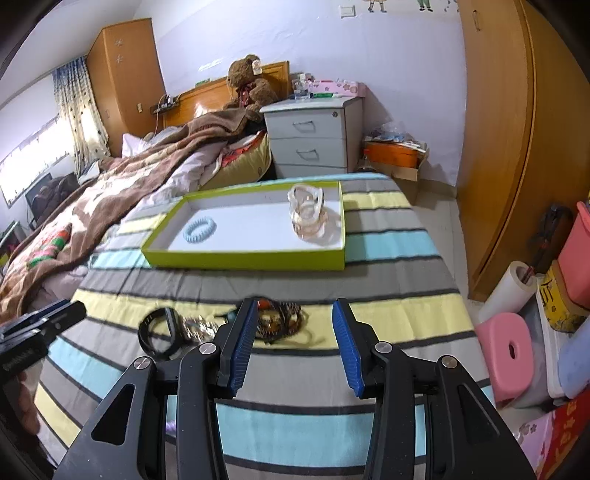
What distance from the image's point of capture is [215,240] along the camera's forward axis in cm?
31.3

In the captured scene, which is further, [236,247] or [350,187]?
[350,187]

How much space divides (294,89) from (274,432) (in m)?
1.475

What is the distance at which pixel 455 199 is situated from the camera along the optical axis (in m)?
1.149

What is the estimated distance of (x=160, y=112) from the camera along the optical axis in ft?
5.418

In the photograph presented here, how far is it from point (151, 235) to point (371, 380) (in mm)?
344

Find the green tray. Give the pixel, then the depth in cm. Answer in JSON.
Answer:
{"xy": [243, 258], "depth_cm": 24.7}

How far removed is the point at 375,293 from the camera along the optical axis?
0.698 feet

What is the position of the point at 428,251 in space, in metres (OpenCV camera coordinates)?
(0.163, 0.004, 0.240)

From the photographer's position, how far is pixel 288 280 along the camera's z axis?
24.3 cm

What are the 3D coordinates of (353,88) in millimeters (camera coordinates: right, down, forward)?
(313, -830, 937)

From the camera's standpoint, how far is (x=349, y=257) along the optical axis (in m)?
0.255

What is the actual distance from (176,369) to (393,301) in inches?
7.65

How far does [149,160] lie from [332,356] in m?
1.382

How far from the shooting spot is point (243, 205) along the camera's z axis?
0.373 m

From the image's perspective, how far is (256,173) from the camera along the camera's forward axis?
1050 mm

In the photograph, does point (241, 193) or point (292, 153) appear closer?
point (241, 193)

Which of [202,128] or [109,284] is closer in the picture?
[109,284]
